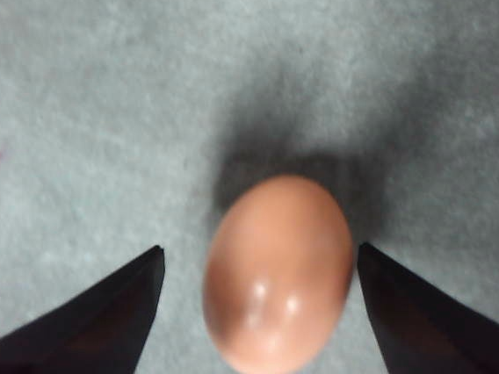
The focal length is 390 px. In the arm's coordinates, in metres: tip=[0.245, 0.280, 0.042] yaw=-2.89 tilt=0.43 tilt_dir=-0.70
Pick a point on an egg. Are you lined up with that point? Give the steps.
Egg: at (280, 266)
Where the gripper would land: (264, 257)
Offset right in the picture ≈ 0.009 m
Offset up in the picture ≈ 0.002 m
Picture right, in the arm's axes = (cos(yaw), sin(yaw)) = (cos(-2.89), sin(-2.89)) = (-0.969, -0.249)
Picture up, in the arm's axes = (-sin(yaw), cos(yaw)) = (0.249, -0.969)
Move = offset right × picture right + offset up × picture up = 0.009 × (-0.969, -0.249) + 0.002 × (0.249, -0.969) = (-0.008, -0.004) m
New position = tip + move = (0.245, 0.280) + (-0.008, -0.004) = (0.237, 0.276) m
Length of the move = √((-0.008)² + (-0.004)²) = 0.009 m
Lined up (within 0.02 m)? 0.009 < 0.02, so yes
